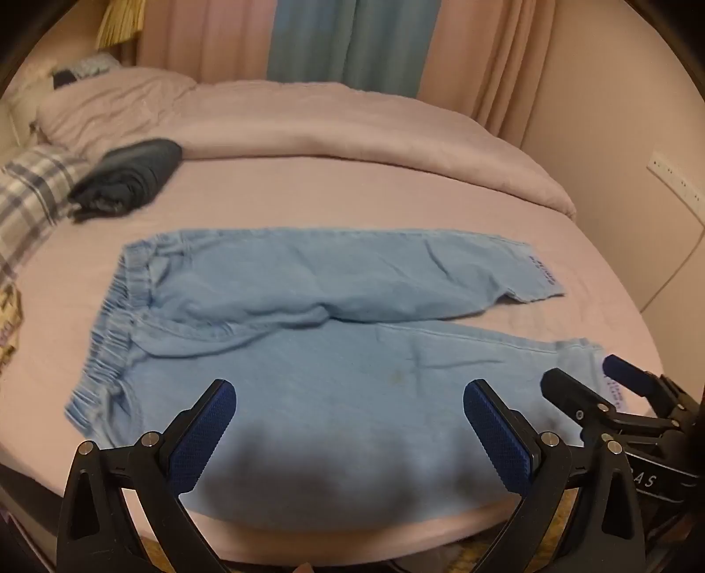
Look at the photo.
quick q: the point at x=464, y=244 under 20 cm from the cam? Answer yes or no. No
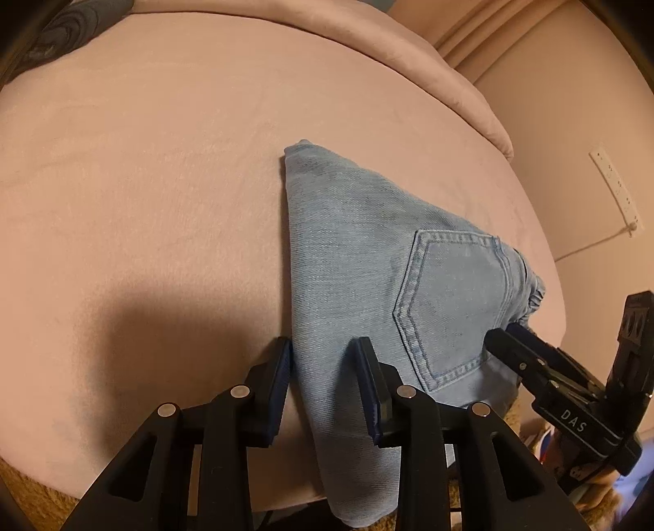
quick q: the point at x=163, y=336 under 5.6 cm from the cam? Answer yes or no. No
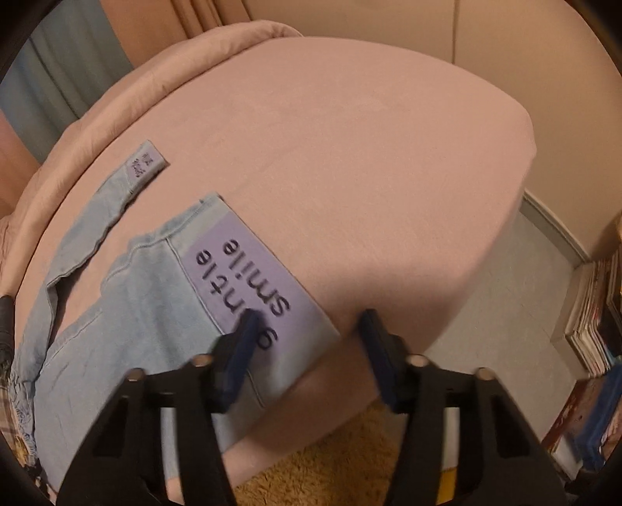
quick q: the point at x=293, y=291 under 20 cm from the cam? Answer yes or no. Yes
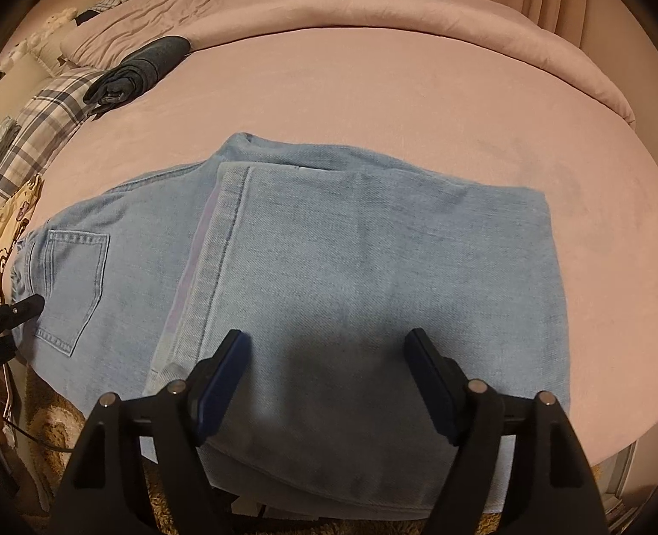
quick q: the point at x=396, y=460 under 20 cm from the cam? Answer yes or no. Yes
